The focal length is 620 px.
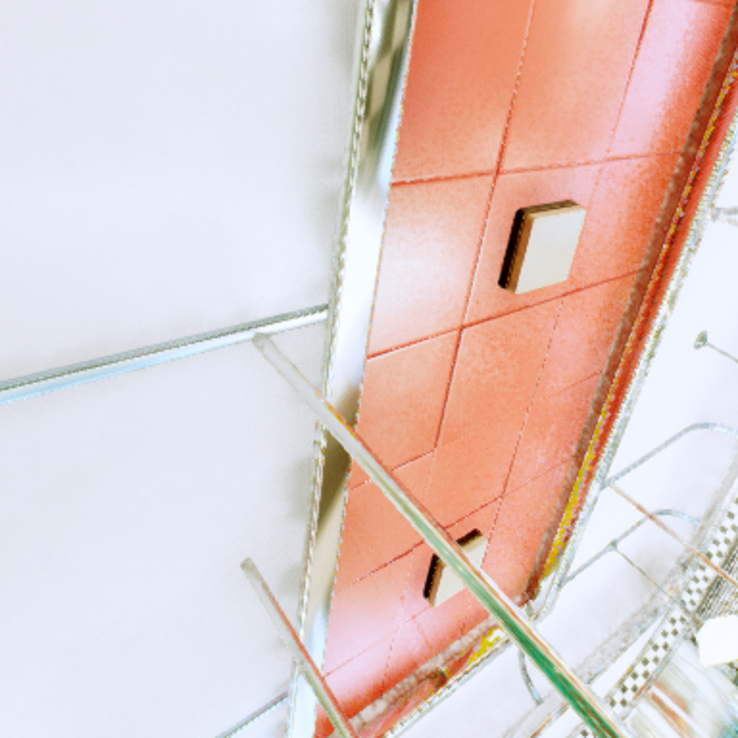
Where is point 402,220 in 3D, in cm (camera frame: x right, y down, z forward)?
(11, -50, 198)

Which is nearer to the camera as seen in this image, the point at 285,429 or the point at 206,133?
the point at 206,133

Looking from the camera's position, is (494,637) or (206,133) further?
(494,637)

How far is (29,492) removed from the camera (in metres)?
1.63

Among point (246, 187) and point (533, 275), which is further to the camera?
point (533, 275)

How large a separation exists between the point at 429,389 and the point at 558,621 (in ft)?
11.7

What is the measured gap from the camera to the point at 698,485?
5.29 meters

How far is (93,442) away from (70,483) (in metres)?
0.12

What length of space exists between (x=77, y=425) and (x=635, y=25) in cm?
229

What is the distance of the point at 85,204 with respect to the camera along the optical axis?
4.24ft

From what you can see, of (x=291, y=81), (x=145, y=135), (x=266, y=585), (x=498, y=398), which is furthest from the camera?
(x=498, y=398)

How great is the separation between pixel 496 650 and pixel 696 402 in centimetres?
233

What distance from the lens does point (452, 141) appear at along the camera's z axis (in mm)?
1906

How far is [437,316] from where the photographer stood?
237cm

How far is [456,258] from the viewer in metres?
2.24

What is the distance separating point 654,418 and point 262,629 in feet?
9.73

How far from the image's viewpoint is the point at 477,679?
4754 millimetres

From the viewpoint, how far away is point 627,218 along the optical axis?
2.83m

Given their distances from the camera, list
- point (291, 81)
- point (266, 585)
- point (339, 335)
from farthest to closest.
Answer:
1. point (266, 585)
2. point (339, 335)
3. point (291, 81)

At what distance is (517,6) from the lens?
1.75m

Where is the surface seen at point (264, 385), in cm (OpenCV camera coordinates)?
(-30, 3, 188)

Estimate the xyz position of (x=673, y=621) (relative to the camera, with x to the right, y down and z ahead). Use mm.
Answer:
(2943, 2375, 6087)

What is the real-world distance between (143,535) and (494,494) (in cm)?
215
